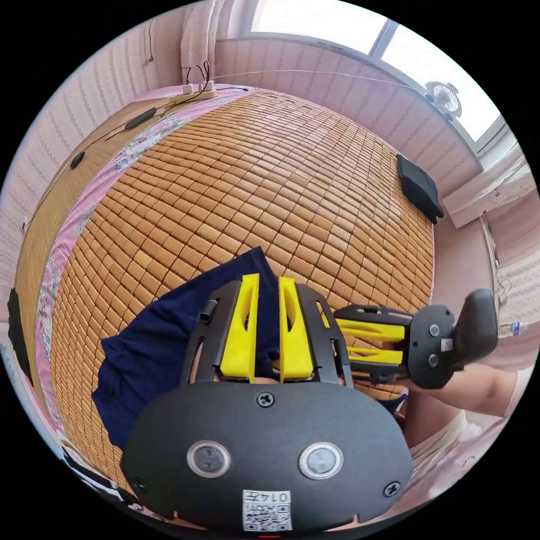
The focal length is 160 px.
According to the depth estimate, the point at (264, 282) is 235 mm from the camera.
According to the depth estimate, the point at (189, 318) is 205 mm from the camera.
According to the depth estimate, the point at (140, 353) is 176 mm from the camera.
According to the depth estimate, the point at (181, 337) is 196 mm from the camera.
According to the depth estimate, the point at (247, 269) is 237 mm from the camera.
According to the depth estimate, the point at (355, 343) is 223 mm from the camera.
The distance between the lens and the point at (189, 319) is 204 mm.
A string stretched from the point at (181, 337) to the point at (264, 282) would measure 149 mm.
